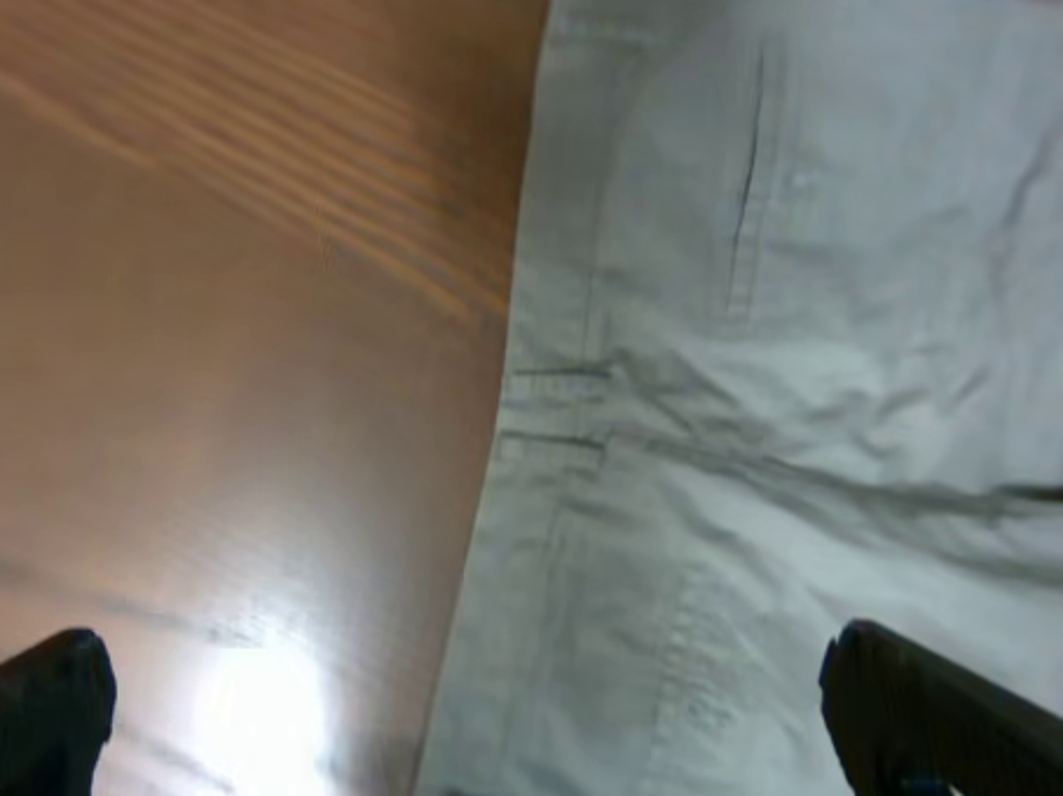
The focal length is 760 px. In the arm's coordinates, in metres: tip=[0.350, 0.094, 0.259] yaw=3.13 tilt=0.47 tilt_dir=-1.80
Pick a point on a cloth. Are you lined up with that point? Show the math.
Cloth: at (855, 399)
Where the gripper would land: (403, 469)
Offset right in the picture ~ 0.228 m
Offset up in the picture ~ 0.037 m
Picture right, in the arm's axes = (cos(yaw), sin(yaw)) = (cos(3.13), sin(3.13)) = (-1.000, 0.012)
Picture up, in the arm's axes = (-sin(yaw), cos(yaw)) = (-0.012, -1.000)
Move = offset right * picture right + offset up * picture up = 0.228 * (-1.000, 0.012) + 0.037 * (-0.012, -1.000) = (-0.228, -0.034) m
New position = tip + move = (0.350, 0.094) + (-0.228, -0.034) = (0.122, 0.060) m
Length of the move = sqrt((-0.228)**2 + (-0.034)**2) = 0.231 m
Lined up (within 0.02 m)? 0.231 >= 0.02, so no
